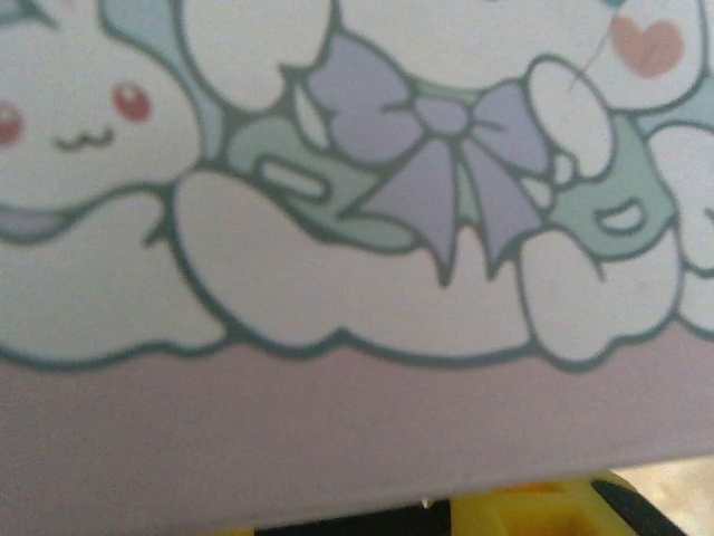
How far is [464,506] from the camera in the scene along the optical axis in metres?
0.058
